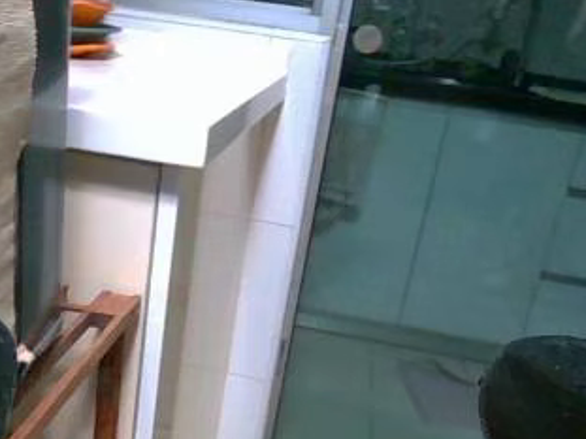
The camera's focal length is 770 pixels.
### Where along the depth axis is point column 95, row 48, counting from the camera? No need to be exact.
88 cm.

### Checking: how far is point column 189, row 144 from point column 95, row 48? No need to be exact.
34 cm.

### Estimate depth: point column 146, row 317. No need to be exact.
67 cm.

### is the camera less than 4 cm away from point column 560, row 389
No.

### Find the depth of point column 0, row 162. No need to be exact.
39 cm.

